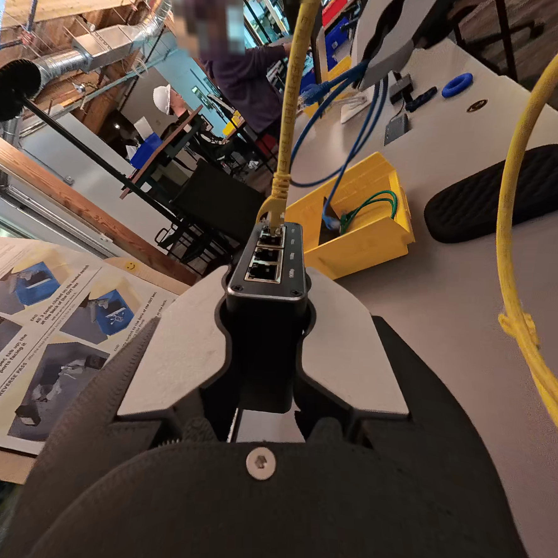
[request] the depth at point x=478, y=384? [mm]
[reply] 282
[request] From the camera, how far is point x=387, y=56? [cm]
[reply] 26.5
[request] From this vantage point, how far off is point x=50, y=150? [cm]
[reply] 428.7
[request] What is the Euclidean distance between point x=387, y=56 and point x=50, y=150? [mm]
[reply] 6045
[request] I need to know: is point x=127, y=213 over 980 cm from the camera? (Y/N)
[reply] N
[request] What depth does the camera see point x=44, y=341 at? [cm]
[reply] 34.9
